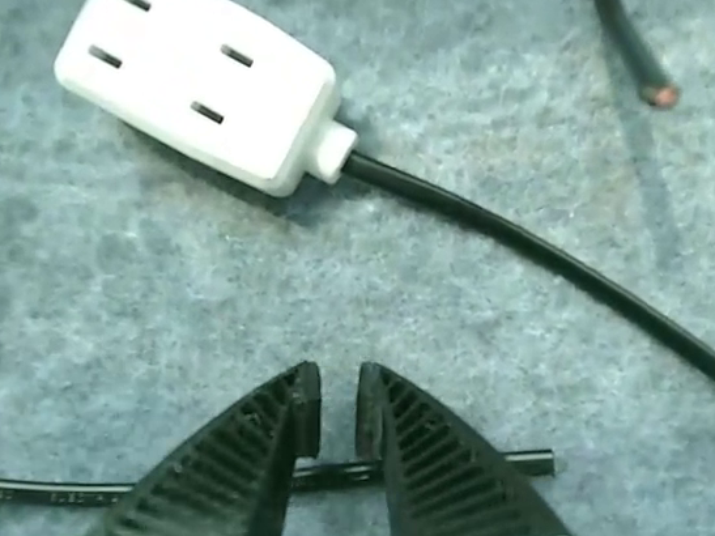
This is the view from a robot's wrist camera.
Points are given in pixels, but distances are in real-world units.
How much is the distance from point [286, 182] to point [607, 233]?
Answer: 6.8 cm
What's the distance from my viewpoint to point [403, 493]?
Answer: 8.9 cm
distance camera point [354, 90]
Answer: 13.0 cm
From this vantage point, how far off is point [333, 136]?
Answer: 11.9 cm
